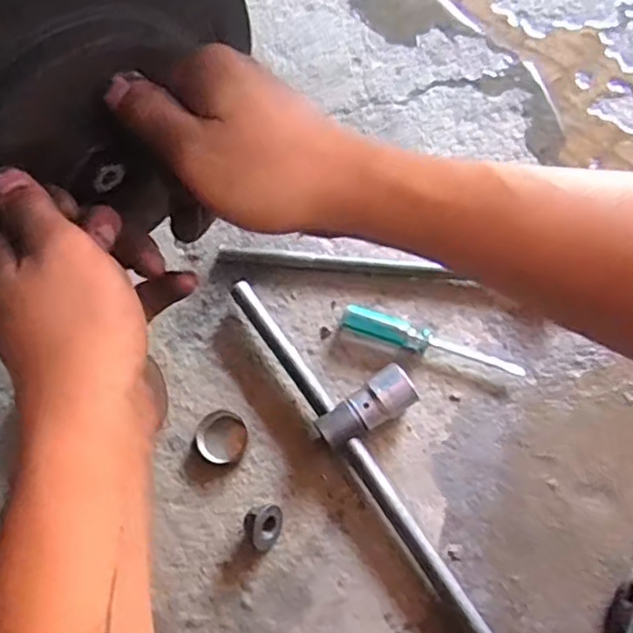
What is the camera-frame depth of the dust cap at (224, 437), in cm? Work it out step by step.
Edges: (220, 409), (220, 466)
Actual size parallel to the image plane ≈ 5.5 cm
Size in pixels = 466 − 409 = 57 px
Focal length ≈ 670 px
Depth = focal length × actual size / size in pixels = 670 × 5.5 / 57 = 64.6 cm
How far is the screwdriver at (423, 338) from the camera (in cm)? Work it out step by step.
Edges: (341, 315), (525, 371)
Actual size parallel to the image plane ≈ 18.9 cm
Size in pixels = √((525 − 341)² + (371 − 315)²) = 192 px
Depth = focal length × actual size / size in pixels = 670 × 18.9 / 192 = 66.0 cm
